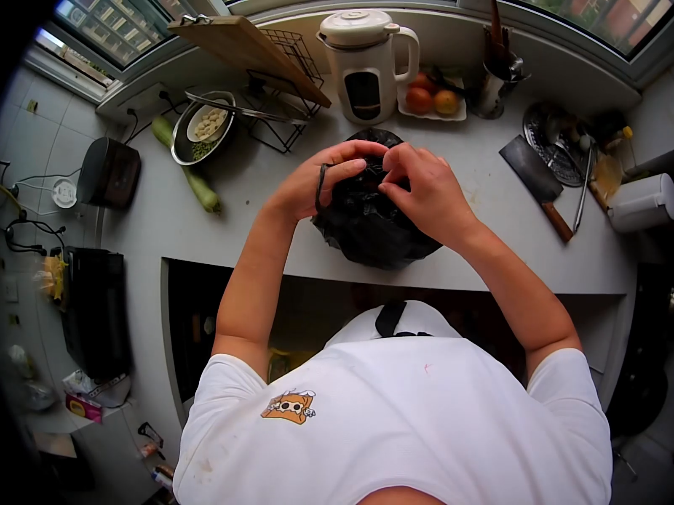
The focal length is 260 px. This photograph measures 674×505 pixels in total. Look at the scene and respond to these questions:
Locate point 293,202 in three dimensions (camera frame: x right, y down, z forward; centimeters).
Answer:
(-5.4, -6.1, 31.0)

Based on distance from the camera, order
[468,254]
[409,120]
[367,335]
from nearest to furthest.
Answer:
[468,254], [367,335], [409,120]

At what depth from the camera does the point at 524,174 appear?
512mm

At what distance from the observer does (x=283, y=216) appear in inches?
12.68

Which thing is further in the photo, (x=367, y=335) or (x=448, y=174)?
(x=367, y=335)

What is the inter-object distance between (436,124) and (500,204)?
26.8 cm

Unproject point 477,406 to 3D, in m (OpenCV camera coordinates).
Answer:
(0.125, 0.147, 0.184)

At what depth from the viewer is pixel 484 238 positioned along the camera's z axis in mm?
245

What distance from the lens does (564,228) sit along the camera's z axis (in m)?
0.470

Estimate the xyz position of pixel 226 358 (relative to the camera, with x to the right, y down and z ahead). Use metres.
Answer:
(-0.140, 0.129, 0.281)

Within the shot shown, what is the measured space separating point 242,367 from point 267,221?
0.182m

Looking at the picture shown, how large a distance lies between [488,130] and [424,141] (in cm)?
18.9

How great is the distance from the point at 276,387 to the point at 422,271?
437mm

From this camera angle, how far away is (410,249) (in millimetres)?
317

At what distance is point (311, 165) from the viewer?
0.295 meters

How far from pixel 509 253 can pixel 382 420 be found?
0.226m

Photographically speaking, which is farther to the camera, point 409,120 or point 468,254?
point 409,120

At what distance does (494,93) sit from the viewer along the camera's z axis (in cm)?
45.7

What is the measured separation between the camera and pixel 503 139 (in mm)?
532

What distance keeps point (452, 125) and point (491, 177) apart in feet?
0.581

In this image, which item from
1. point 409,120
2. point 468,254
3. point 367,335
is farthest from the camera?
point 409,120

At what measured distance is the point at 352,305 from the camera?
52.03 inches

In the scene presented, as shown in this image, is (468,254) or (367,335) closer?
(468,254)
